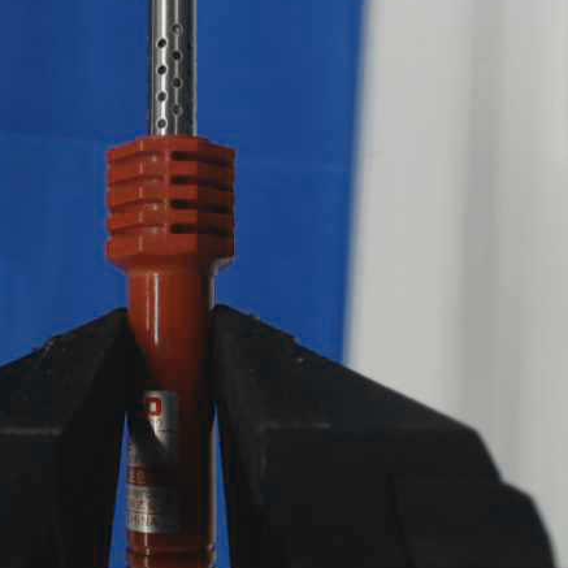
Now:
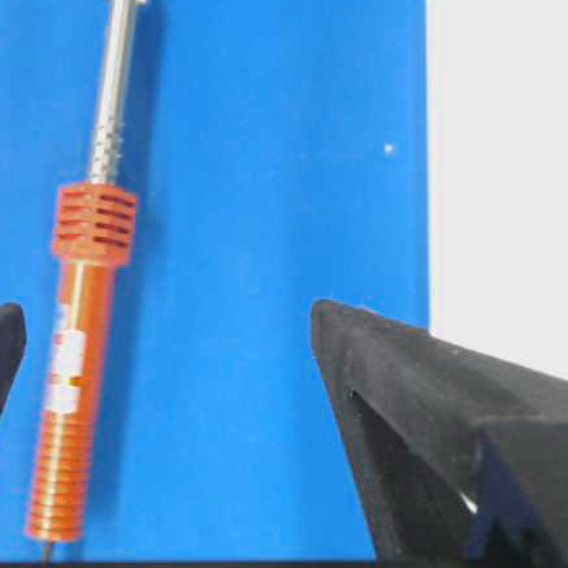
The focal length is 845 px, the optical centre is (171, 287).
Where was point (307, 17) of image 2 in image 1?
out of view
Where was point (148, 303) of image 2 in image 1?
out of view
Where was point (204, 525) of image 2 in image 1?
hidden
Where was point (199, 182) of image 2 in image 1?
out of view
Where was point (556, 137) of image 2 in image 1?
out of view
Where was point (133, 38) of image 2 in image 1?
out of view
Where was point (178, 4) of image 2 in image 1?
out of view
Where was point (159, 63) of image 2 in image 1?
out of view
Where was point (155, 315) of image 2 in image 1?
out of view
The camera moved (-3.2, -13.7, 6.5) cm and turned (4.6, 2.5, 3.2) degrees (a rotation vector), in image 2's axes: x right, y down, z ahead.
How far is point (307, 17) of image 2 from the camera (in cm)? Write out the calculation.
Match in image 1: out of view, so can't triangulate
Depth by eye ≈ 28.8 cm
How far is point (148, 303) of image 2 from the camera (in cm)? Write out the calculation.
Match in image 1: out of view, so can't triangulate
Depth by eye ≈ 27.3 cm
